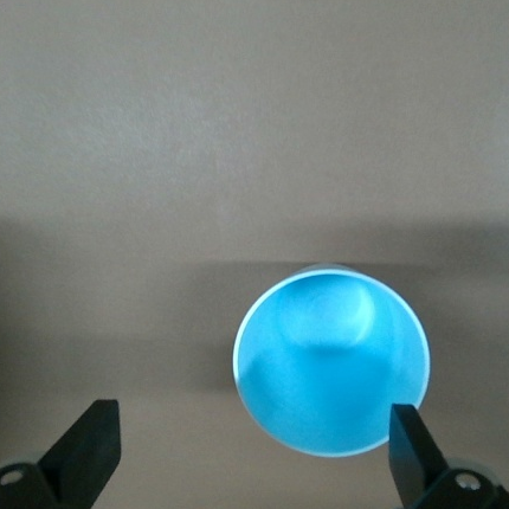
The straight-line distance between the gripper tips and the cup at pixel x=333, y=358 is 10 centimeters.
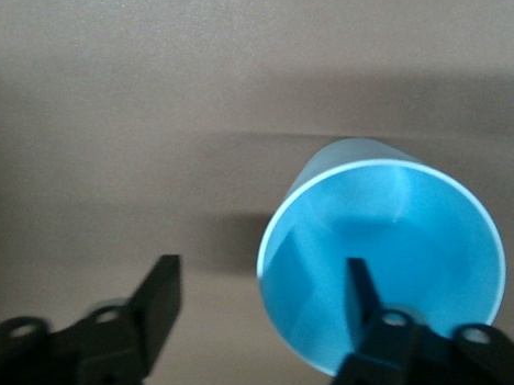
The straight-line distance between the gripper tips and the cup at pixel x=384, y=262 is 6 centimeters.
